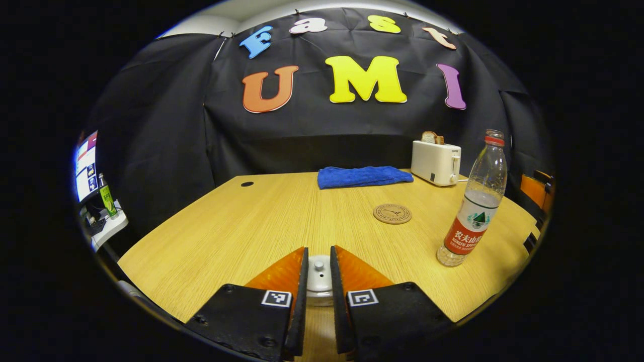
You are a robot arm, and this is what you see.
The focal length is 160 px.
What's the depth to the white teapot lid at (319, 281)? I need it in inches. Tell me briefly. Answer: The depth is 4.0 inches.
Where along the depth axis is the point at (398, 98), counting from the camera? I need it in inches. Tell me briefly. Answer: Maybe 20.8 inches.
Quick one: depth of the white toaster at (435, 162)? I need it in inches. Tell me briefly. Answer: It's 16.7 inches away.
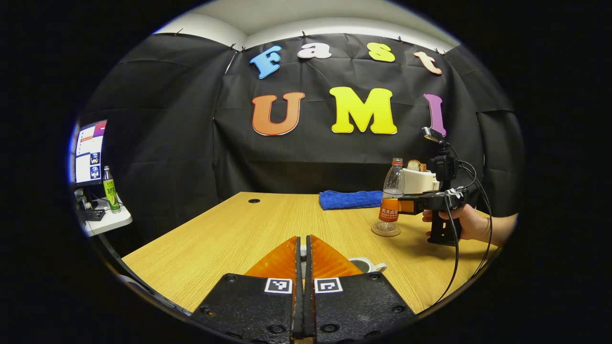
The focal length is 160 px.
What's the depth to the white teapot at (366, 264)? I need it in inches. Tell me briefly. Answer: The depth is 6.0 inches.
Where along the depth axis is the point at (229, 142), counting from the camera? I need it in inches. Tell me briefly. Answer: Maybe 30.2 inches.
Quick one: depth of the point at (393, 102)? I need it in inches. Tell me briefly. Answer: It's 24.2 inches away.
